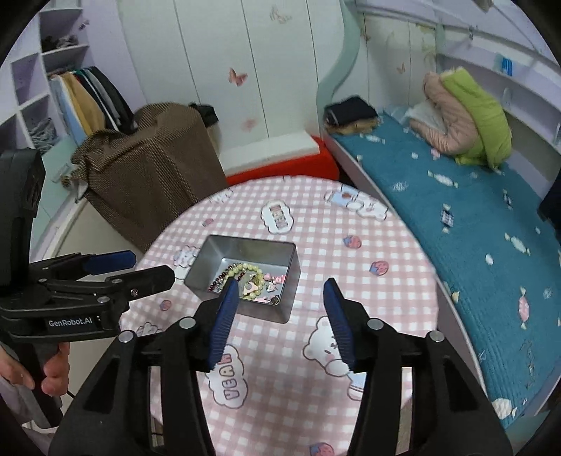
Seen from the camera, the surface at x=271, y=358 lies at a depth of 24.9 centimeters.
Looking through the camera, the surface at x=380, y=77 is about 117.8 centimeters away.
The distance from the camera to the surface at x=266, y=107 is 128.3 centimeters.
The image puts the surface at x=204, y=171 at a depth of 95.3 centimeters.
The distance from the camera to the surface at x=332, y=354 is 23.8 centimeters.
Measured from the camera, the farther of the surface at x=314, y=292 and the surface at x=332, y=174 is the surface at x=332, y=174.
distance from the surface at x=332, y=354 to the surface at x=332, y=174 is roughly 123.1 centimeters
